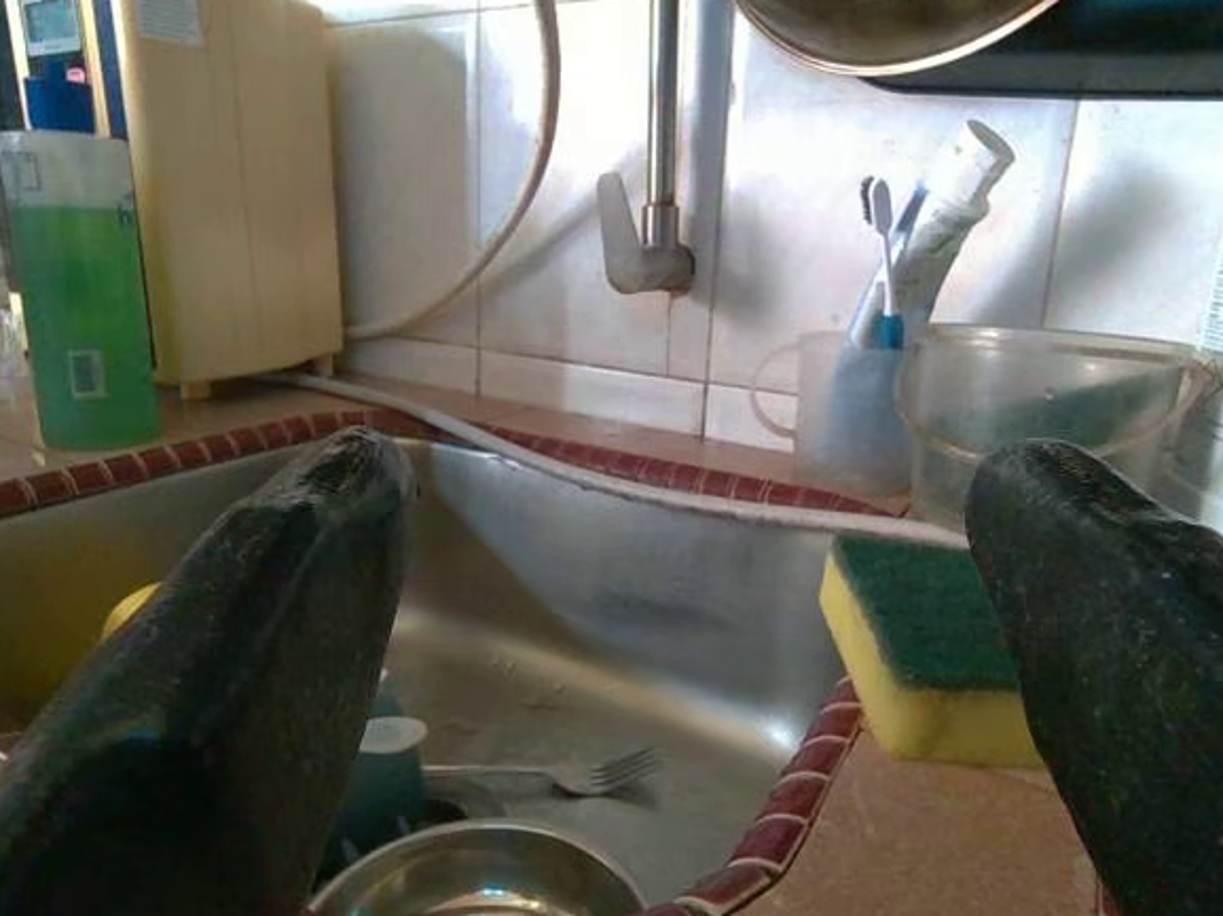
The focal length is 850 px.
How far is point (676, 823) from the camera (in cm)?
43.3
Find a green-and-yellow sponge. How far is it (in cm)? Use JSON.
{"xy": [908, 614], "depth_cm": 26.8}
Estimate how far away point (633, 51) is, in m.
0.537
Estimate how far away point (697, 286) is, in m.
0.544
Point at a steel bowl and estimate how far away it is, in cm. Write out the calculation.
Position in the image: (500, 883)
Edges: (341, 873), (635, 892)
Span in the image = √((635 − 341)² + (892 − 873)²) = 295 px
Actual span ≈ 12.1 cm
Distance from the camera = focal length × actual span ÷ span in the image = 850 × 12.1 ÷ 295 = 34.9 cm
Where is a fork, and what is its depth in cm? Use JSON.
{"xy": [585, 781], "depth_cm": 46.0}
